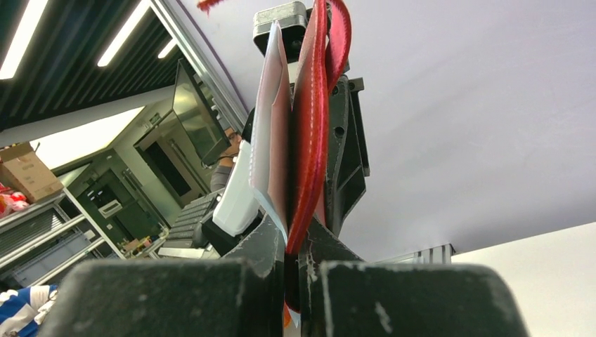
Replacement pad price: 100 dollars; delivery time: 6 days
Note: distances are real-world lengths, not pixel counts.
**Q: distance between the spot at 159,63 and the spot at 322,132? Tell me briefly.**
About 4.64 m apart.

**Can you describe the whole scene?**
The view is tilted, with dark gripper fingers at the bottom holding a red, stitched item that has pale layers. Behind it is a black mechanical device in front of a large, plain pale surface. To the left are metal shelving with a cardboard box on it, a wall-mounted screen and long bright lights on a dark slatted ceiling.

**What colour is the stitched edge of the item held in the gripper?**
Red.

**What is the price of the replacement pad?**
The replacement pad costs 100 dollars.

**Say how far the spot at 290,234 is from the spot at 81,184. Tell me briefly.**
I get 5.26 m.

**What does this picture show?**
A gripper holds a thin red item with pale sheets or flaps inside it, in a room with shelves and ceiling lights.

